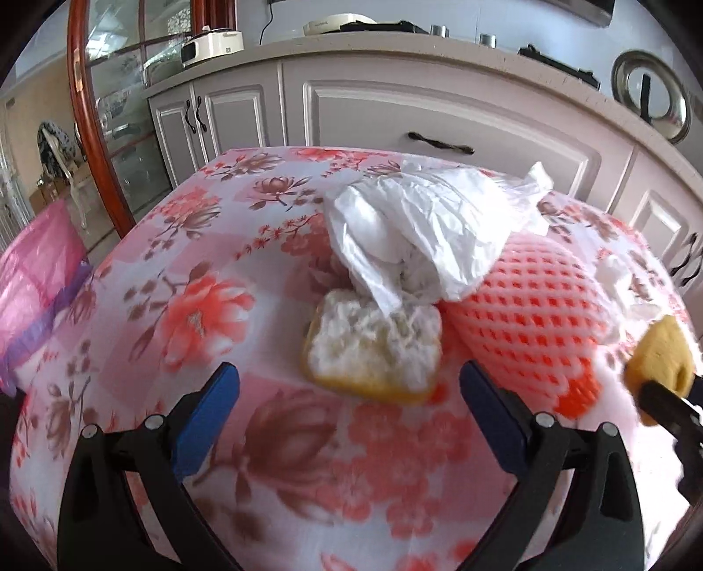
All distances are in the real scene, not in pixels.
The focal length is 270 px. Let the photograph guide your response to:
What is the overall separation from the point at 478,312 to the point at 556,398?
60 mm

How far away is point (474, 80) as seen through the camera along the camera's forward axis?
31.6cm

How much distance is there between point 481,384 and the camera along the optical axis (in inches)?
3.59

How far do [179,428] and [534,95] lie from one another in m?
0.545

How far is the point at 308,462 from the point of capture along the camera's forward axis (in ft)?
0.348

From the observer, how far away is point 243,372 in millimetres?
136

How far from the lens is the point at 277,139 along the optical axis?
59.7cm

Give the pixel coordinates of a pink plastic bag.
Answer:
[36,281]

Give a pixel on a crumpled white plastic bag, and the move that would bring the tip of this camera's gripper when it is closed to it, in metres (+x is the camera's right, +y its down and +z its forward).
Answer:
(421, 224), offset (0.025, -0.058, -0.038)

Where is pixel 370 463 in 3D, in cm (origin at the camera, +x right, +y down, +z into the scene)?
(0.9, 8.1, 10.6)

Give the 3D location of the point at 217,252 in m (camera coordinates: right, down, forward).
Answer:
(-0.110, -0.030, 0.204)

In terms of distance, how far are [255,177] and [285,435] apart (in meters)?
0.291

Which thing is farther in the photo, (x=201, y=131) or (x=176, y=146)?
(x=176, y=146)

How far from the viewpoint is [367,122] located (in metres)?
0.471

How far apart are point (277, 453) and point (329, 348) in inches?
2.33

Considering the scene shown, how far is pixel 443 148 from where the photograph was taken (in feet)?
1.412

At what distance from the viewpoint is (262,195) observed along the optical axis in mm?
266

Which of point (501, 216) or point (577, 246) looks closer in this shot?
point (501, 216)

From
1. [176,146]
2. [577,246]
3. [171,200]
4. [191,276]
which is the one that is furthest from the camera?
[176,146]
